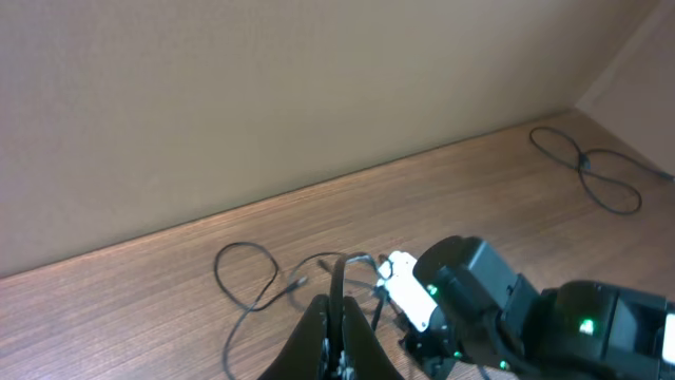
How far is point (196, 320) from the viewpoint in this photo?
0.46 metres

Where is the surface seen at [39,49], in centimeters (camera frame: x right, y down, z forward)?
(-26.9, -12.8, 30.5)

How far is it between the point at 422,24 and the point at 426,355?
1.396ft

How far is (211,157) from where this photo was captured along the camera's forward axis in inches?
19.15

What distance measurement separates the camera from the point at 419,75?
55.4 cm

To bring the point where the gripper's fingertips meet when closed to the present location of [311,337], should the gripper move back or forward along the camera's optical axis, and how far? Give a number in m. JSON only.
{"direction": "back", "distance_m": 0.027}

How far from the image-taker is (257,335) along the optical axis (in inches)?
18.06

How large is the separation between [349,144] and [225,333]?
35.5 cm

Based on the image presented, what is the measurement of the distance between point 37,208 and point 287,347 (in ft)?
1.68

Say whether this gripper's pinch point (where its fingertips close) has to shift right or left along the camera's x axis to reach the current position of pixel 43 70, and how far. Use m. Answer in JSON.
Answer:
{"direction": "left", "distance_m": 0.276}

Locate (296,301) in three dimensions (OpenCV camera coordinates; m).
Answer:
(-0.059, 0.159, 0.493)

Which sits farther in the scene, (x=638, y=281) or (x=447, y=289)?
(x=638, y=281)

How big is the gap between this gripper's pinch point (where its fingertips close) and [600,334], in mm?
218

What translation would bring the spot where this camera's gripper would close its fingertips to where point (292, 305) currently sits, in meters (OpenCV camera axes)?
(-0.064, 0.130, 0.394)

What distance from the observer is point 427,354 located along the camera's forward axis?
1.191 feet

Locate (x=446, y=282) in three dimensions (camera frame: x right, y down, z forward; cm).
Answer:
(8.8, 7.4, 27.6)

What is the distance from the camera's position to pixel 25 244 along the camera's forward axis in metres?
0.46

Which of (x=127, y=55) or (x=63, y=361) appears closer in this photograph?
(x=127, y=55)

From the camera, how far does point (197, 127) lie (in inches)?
17.33

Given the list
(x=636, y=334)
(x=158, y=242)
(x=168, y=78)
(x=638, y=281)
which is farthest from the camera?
(x=638, y=281)

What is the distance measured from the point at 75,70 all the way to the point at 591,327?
48.4cm

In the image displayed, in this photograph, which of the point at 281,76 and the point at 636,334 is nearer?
the point at 636,334

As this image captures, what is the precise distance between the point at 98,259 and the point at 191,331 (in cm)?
18.7

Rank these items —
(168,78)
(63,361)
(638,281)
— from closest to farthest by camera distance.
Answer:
(168,78)
(63,361)
(638,281)

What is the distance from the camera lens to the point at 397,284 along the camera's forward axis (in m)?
0.37

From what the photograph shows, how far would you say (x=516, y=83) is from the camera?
27.54 inches

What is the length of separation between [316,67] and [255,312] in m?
0.35
